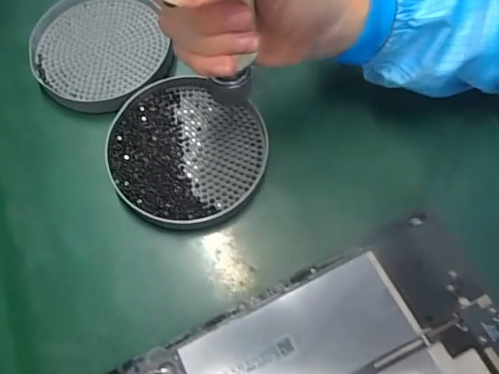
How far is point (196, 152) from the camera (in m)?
0.308
